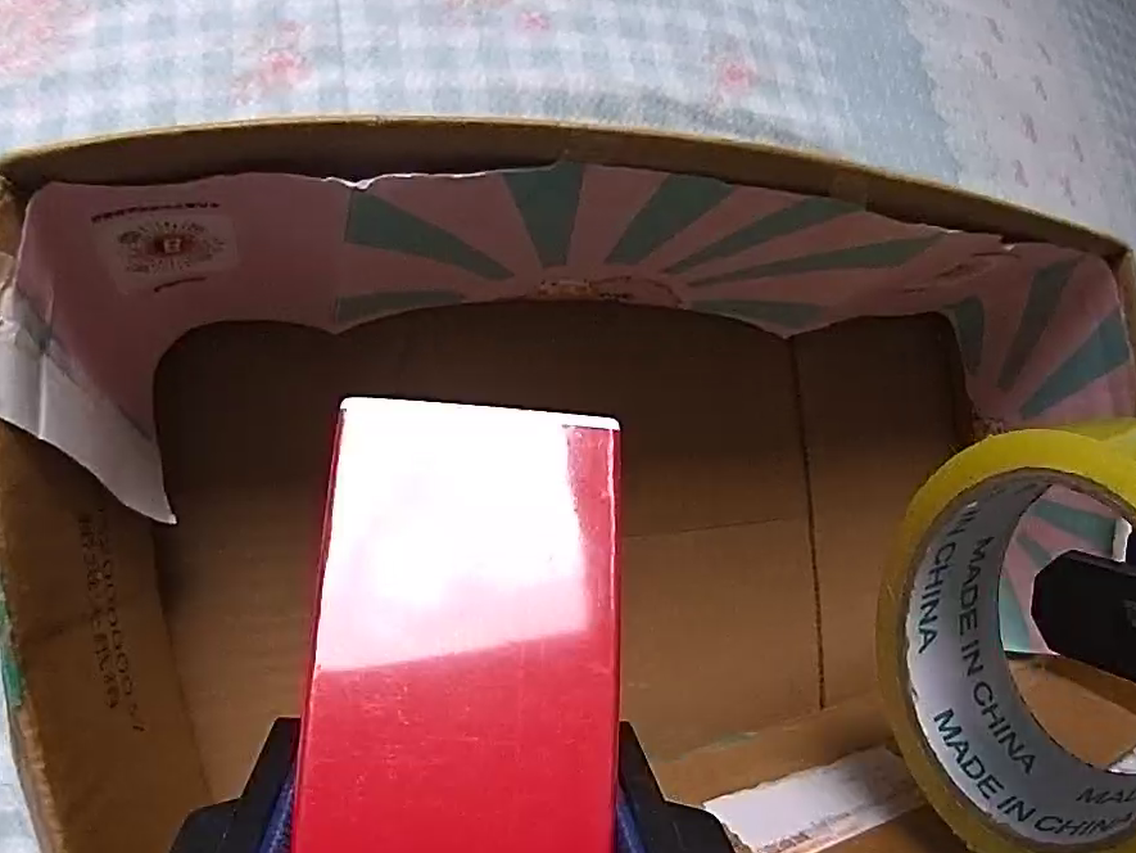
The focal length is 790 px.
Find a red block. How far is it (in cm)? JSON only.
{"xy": [457, 756], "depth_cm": 9.5}
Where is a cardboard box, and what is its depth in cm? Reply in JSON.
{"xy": [772, 460], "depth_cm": 25.0}
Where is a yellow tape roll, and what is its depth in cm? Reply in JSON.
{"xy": [1035, 808], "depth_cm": 14.4}
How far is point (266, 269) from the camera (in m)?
0.170
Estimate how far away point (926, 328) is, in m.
0.262
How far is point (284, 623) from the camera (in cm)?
21.6
